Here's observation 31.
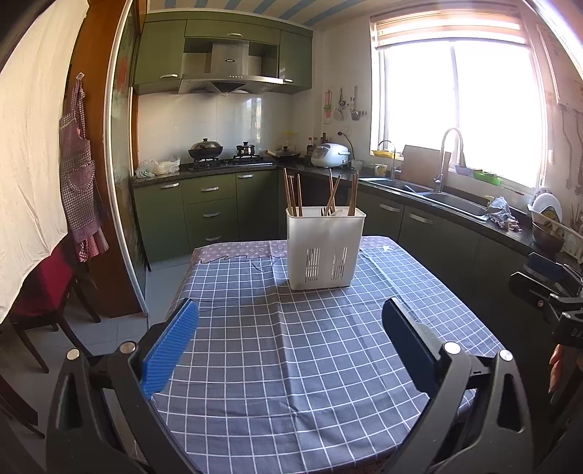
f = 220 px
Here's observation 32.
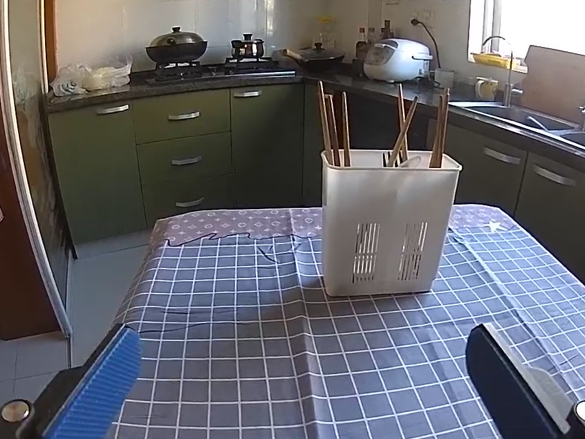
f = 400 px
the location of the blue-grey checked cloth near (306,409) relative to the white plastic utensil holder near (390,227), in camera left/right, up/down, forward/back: 3.5 in left, 6.0 in down and 4.1 in back
